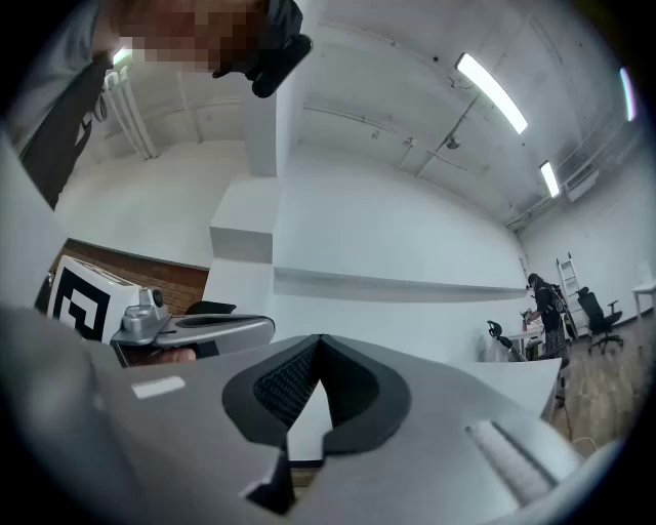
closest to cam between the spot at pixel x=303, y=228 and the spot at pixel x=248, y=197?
That's the spot at pixel x=248, y=197.
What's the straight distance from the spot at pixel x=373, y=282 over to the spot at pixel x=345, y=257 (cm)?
Just about 35.7 centimeters.
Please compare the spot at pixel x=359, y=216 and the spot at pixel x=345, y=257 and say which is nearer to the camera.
The spot at pixel x=345, y=257 is closer to the camera.
